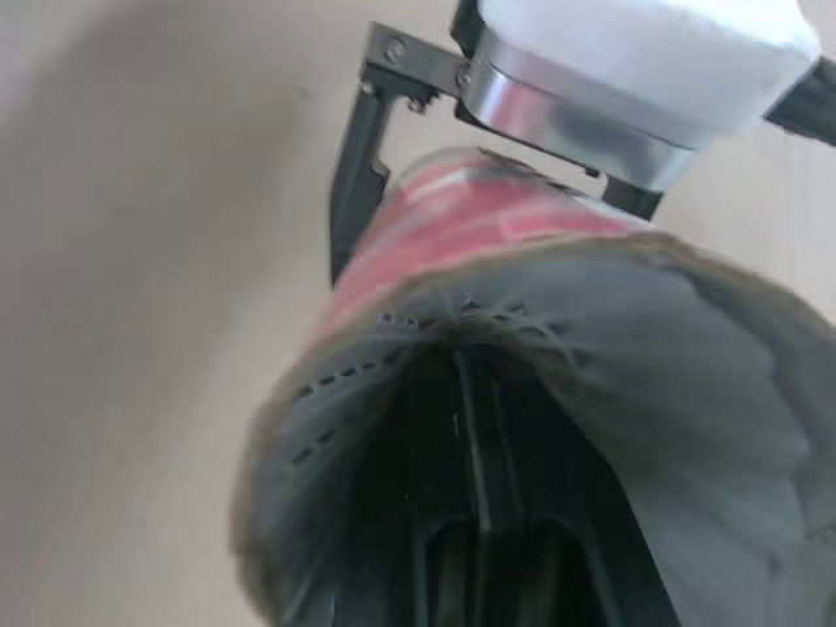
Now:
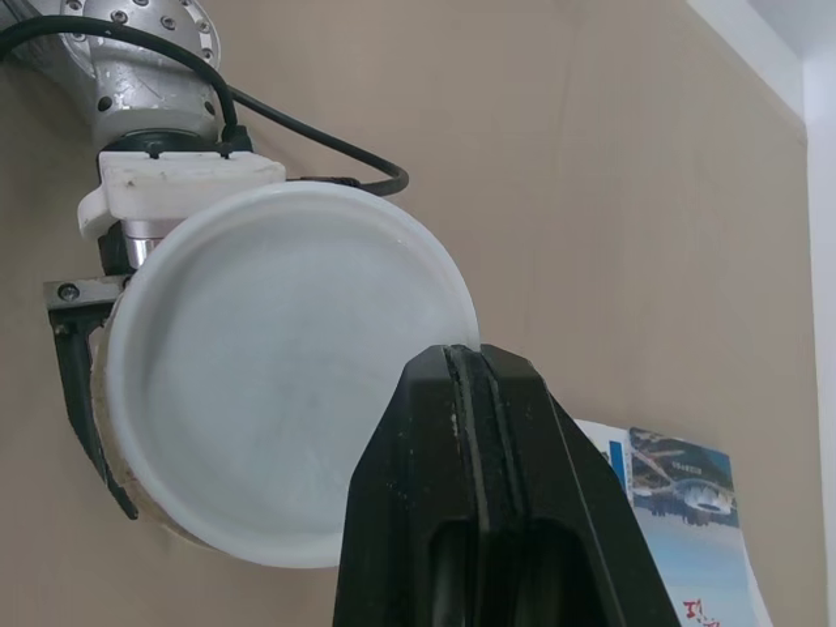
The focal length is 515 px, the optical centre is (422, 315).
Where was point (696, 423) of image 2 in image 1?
out of view
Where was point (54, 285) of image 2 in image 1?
moved
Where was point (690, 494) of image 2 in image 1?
out of view
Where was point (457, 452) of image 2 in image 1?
on the gripper
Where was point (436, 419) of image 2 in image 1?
on the gripper
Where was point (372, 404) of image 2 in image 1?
out of view
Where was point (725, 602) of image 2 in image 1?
out of view
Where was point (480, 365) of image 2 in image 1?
on the gripper
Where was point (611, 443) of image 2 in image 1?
out of view
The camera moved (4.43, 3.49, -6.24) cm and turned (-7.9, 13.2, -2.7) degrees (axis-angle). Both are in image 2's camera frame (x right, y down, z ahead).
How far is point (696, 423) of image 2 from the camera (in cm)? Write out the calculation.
Match in image 1: out of view, so can't triangulate
Depth ≈ 38.4 cm
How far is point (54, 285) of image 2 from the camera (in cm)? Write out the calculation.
Match in image 1: it moved, so can't triangulate
Depth ≈ 17.0 cm
